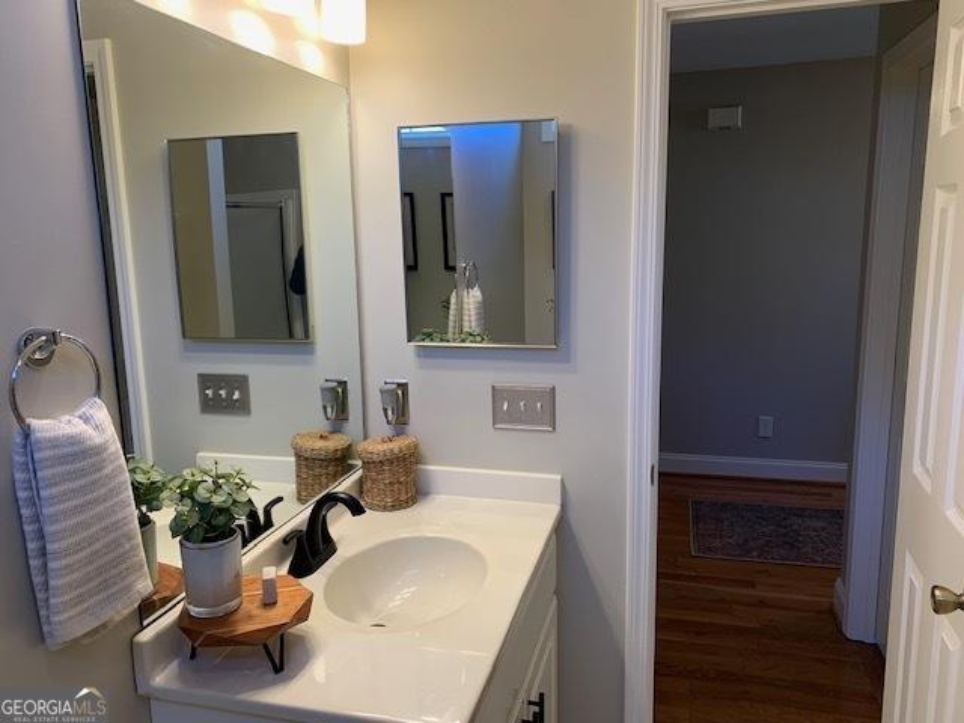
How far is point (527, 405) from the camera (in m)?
1.794
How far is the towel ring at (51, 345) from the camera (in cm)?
93.7
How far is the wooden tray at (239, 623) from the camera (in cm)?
113.9
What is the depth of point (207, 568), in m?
1.135
